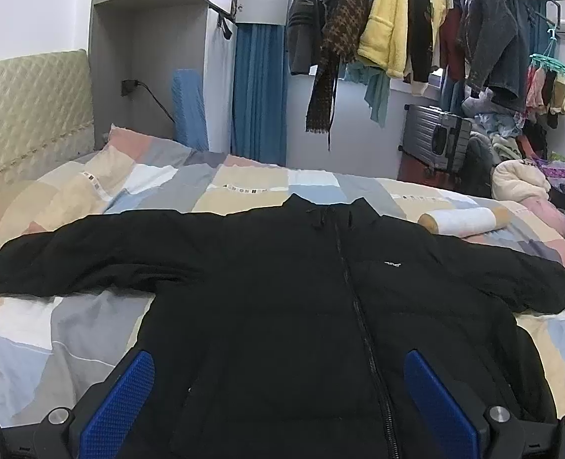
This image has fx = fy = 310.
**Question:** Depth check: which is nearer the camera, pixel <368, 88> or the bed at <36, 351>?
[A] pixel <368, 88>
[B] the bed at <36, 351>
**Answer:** B

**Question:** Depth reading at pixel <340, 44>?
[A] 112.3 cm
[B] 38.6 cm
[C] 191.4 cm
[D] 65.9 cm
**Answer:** A

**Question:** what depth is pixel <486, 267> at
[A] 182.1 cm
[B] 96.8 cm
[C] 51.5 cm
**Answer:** C

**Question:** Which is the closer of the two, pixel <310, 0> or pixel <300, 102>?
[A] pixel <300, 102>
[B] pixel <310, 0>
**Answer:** B

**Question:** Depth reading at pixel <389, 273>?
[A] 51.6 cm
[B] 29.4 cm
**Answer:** A

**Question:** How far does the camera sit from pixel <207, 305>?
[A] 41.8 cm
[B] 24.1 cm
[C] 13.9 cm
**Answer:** A

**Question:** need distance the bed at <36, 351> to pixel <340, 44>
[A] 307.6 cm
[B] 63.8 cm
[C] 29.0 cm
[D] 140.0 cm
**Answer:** D

